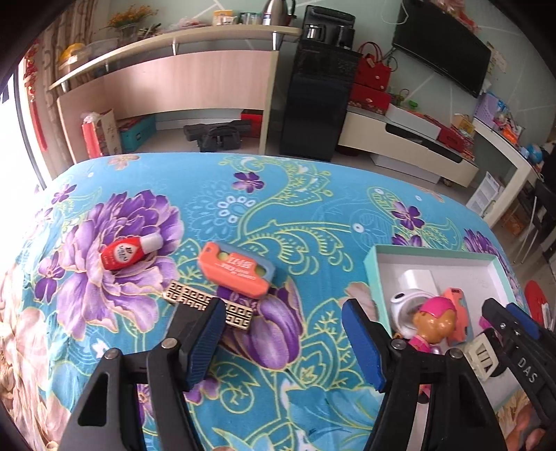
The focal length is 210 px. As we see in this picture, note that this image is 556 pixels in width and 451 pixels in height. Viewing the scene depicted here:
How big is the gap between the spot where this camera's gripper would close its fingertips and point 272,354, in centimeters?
6.3

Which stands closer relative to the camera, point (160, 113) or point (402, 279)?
point (402, 279)

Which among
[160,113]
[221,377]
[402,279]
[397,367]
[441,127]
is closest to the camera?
[397,367]

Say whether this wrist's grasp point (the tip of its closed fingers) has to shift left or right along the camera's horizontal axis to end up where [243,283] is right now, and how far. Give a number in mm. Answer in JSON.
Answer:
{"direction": "left", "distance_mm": 33}

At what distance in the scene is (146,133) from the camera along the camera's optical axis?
1.162 meters

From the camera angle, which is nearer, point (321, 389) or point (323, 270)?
point (321, 389)

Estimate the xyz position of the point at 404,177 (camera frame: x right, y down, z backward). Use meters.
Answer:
(0.885, -0.488, -1.311)

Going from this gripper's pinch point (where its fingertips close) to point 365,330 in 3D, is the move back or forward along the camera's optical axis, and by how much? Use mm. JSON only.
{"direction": "back", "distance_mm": 46}

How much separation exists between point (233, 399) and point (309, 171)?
30.7 cm

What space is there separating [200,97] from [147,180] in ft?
3.748

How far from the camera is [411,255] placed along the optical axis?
0.225 meters

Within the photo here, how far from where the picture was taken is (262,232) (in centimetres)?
23.4

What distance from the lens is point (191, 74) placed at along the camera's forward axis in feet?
2.874

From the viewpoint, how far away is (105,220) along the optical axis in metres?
0.212

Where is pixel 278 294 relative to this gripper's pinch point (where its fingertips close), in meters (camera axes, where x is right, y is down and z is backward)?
(-0.003, 0.012, -0.066)

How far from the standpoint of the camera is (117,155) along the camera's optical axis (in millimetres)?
308

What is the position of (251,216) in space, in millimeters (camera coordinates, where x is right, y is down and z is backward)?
(-35, -33, -245)

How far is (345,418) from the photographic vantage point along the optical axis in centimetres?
12.6

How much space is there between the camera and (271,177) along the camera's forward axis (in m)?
0.291

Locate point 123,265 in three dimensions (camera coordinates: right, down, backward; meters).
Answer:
(-0.167, 0.022, -0.179)

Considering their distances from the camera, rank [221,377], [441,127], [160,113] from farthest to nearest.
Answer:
1. [160,113]
2. [441,127]
3. [221,377]

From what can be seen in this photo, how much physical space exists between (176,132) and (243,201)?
1480mm

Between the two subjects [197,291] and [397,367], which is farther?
[197,291]

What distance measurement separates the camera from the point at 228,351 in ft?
0.512

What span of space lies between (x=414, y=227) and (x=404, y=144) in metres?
1.185

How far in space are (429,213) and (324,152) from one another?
991 millimetres

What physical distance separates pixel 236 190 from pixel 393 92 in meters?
1.574
